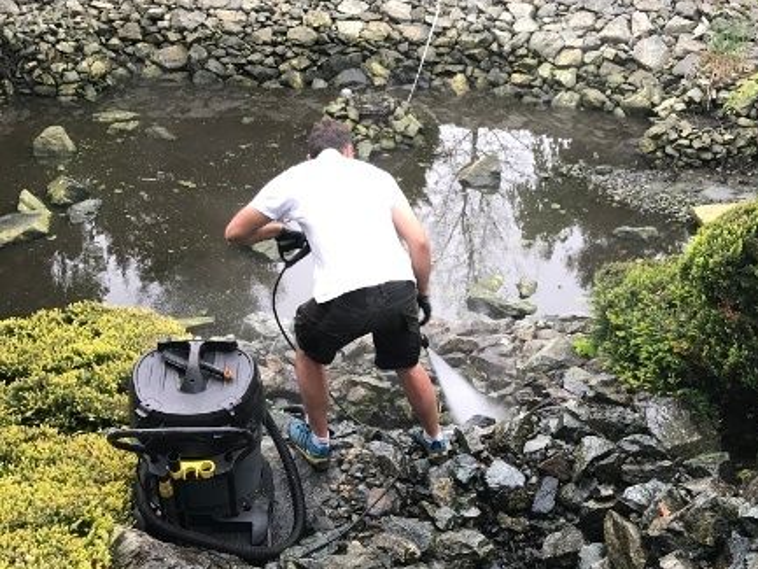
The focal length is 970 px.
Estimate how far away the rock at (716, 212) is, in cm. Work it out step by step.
Endpoints: (692, 209), (739, 203)
Physical size ≈ 42.0 cm
Size in the image = √((739 - 692)² + (209 - 203)²) = 47 px
Distance from the camera = focal length × physical size / size in the image = 970 × 42.0 / 47 = 866.8 cm
